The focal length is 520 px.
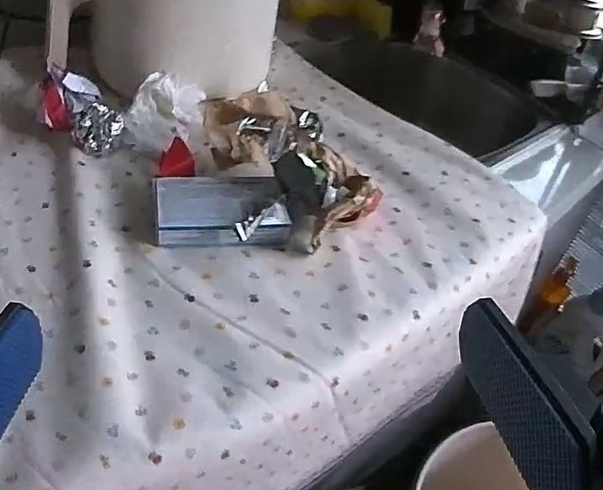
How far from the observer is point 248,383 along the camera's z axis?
324mm

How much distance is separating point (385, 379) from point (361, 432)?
0.313 ft

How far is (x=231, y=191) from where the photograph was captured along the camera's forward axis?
0.424 metres

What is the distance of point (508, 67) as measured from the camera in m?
0.798

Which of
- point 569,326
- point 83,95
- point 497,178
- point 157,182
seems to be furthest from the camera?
point 569,326

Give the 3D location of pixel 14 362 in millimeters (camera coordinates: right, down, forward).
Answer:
(-60, 27, 97)

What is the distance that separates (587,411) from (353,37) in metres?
0.807

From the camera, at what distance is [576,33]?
73.4cm

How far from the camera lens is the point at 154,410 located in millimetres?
295

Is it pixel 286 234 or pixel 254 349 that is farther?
pixel 286 234

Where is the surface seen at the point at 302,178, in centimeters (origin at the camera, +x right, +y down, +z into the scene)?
(0.1, -5.2, 41.0)

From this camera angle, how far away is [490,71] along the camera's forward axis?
816 millimetres

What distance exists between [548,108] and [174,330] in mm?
679

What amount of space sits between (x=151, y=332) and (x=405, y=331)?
18.5 centimetres

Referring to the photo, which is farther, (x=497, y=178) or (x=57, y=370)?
(x=497, y=178)

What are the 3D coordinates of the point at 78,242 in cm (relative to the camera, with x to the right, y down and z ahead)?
(-16.8, 0.1, 37.1)

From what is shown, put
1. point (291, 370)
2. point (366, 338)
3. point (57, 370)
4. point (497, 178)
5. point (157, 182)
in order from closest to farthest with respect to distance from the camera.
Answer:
point (57, 370), point (291, 370), point (366, 338), point (157, 182), point (497, 178)

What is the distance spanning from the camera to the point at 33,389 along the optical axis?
0.933 feet

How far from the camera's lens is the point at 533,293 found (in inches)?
36.44

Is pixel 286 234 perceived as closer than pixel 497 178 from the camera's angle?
Yes

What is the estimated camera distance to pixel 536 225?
51.1 cm

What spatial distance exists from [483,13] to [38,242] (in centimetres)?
79.1

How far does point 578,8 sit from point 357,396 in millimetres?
716
